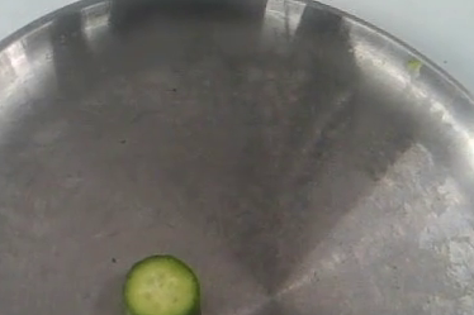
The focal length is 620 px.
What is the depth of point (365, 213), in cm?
25.3
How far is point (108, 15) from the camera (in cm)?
24.2
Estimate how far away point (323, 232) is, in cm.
24.4
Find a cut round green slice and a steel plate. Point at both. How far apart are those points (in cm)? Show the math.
Cut round green slice: pixel (162, 296), depth ≈ 20.3 cm
Steel plate: pixel (371, 220), depth ≈ 25.2 cm
Difference in the image plane ≈ 8.6 cm
Depth difference = 25.2 - 20.3 = 4.9 cm
Straight-line distance = √(difference in the image plane² + depth difference²) = √(8.6² + 4.9²) = 9.9 cm
